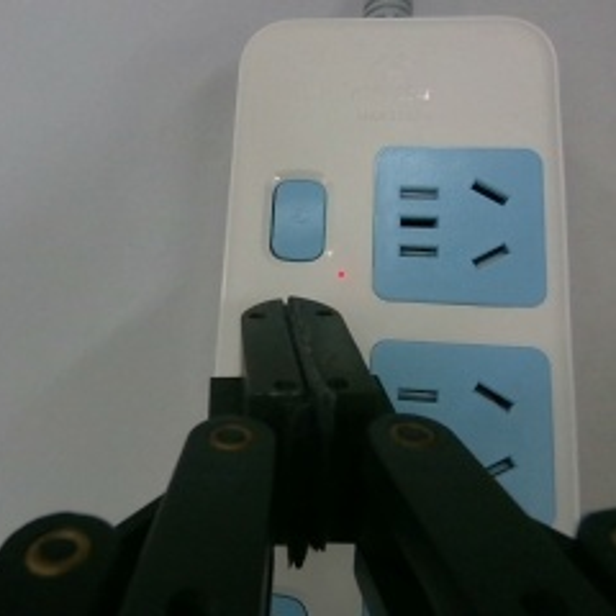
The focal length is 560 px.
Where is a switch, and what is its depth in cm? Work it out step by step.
Position in the image: (296, 222)
Edge pixels: (297, 180), (297, 260)
Size in the image = 260 - 180 = 80 px
Actual size ≈ 1.8 cm
Distance from the camera = focal length × actual size / size in the image = 560 × 1.8 / 80 = 12.6 cm
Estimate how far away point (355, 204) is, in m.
0.122
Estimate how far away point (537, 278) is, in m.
0.114
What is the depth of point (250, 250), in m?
0.124
